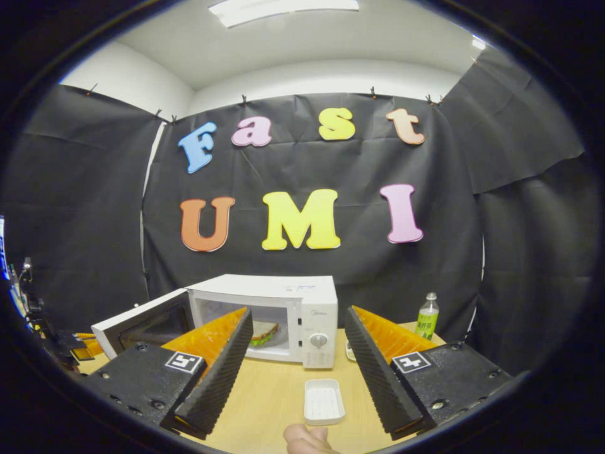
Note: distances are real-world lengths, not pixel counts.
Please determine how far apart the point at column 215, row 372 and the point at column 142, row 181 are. Around 1.297 m
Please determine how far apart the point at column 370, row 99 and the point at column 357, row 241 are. Around 0.956 m
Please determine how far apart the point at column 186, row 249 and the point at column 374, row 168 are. Around 1.027 m
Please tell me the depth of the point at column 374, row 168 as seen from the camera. Around 0.868 m
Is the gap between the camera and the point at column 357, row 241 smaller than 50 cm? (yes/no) No
